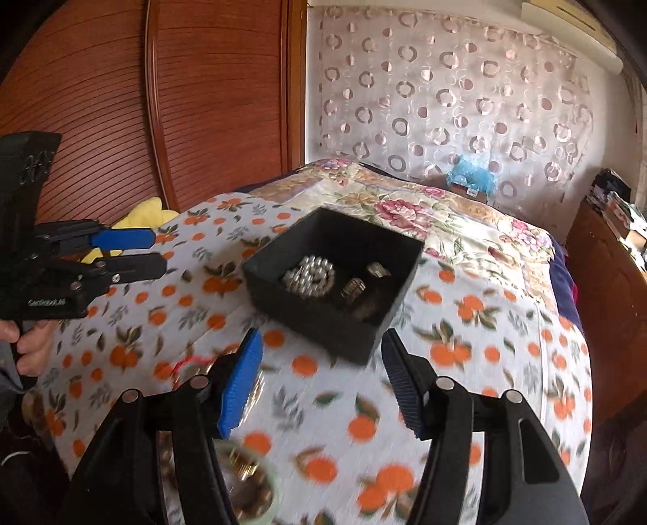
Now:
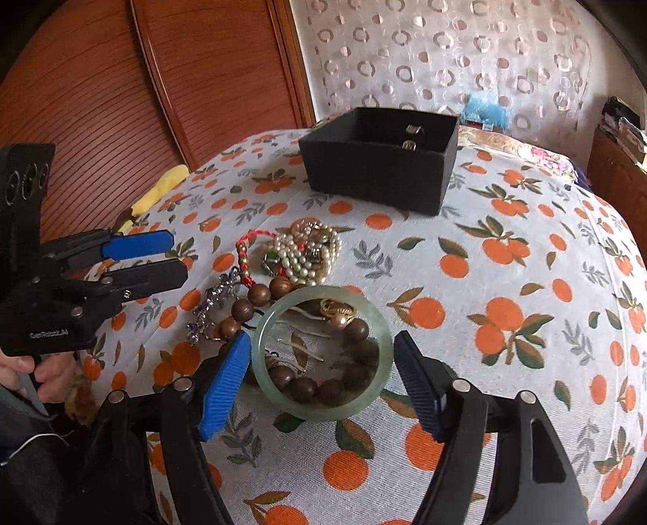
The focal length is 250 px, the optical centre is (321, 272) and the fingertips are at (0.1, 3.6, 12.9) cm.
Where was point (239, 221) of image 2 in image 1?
[181, 324]
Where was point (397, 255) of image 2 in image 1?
[310, 411]
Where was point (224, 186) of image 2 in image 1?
[177, 266]
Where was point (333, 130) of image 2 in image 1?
[284, 243]
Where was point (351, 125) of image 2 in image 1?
[309, 232]
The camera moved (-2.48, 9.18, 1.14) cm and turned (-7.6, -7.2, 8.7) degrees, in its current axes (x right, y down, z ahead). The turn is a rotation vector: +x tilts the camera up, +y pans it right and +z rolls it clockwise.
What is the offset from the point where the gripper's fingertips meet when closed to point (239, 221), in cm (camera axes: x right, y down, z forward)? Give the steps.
In image 1: (181, 324)
Lens distortion: too large to triangulate
Estimated depth ≈ 23.4 cm
Right of the camera ≈ -8.2 cm
Down from the camera ≈ -5.1 cm
Offset = (right, down, depth) - fingertips = (-8.2, -5.1, 23.4) - (0.1, 3.6, 12.9) = (-8.3, -8.7, 10.5) cm
Would closing now pinch that exact spot? no
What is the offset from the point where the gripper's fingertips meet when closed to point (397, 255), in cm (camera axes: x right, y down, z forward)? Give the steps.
In image 1: (310, 411)
Lens distortion: too large to triangulate
Estimated depth ≈ 16.8 cm
Right of the camera = (x - centre x) · depth / focal length = (397 - 321) · 16.8 / 250 = 5.1 cm
Down from the camera = (y - centre y) · depth / focal length = (255 - 272) · 16.8 / 250 = -1.1 cm
Offset = (right, down, depth) - fingertips = (5.1, -1.1, 16.8) - (0.1, 3.6, 12.9) = (5.0, -4.7, 3.9) cm
Would closing now pinch that exact spot? no
